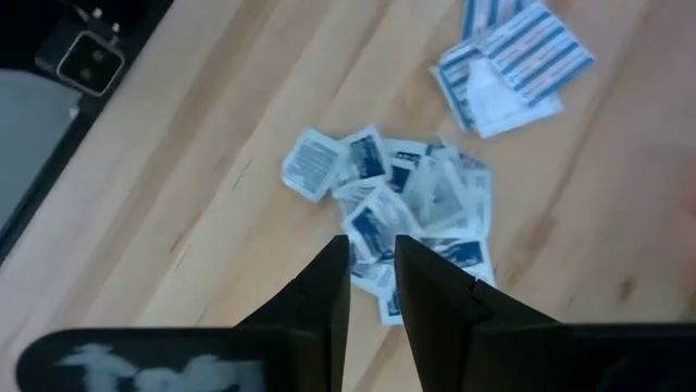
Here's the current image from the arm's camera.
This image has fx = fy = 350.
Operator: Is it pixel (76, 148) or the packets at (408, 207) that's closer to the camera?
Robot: The packets at (408, 207)
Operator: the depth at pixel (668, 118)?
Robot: 261 mm
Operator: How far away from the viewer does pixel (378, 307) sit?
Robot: 269 mm
